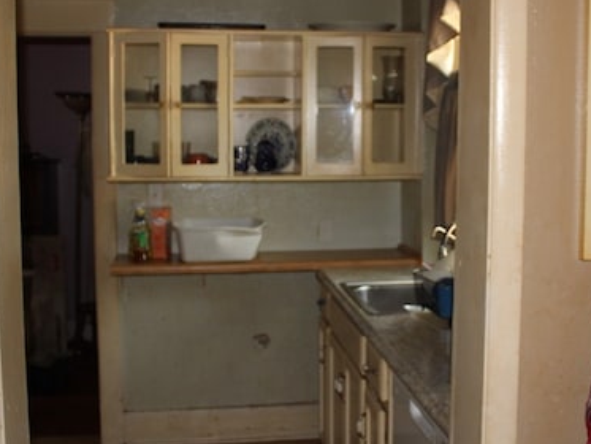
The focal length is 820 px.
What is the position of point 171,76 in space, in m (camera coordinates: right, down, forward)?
(-0.55, -0.64, 3.67)

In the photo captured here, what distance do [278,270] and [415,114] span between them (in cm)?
96

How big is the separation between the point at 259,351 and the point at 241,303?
0.25 metres

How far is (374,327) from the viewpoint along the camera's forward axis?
2651mm

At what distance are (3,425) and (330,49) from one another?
279cm

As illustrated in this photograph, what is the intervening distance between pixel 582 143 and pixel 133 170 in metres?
2.68

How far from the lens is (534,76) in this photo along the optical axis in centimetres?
131

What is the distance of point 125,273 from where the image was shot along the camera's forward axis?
3732mm

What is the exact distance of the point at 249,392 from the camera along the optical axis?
13.5 feet

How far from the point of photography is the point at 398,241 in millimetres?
4146

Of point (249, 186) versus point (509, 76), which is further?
point (249, 186)

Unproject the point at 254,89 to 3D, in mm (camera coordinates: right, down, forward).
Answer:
(-196, -633, 3936)

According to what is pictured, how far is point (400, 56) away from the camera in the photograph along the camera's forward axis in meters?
3.79

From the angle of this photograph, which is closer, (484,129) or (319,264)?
(484,129)

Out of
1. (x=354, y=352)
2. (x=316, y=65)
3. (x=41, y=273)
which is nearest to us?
(x=354, y=352)

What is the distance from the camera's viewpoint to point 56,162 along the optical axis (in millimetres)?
5919

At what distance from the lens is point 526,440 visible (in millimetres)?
1366

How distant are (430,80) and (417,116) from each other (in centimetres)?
34

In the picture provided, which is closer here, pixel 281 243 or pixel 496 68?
pixel 496 68

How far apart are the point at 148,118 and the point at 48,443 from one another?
5.42 ft

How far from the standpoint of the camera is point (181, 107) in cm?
371

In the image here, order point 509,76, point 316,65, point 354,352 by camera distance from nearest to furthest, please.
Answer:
point 509,76
point 354,352
point 316,65

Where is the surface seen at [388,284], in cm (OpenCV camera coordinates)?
(39, 26, 341)
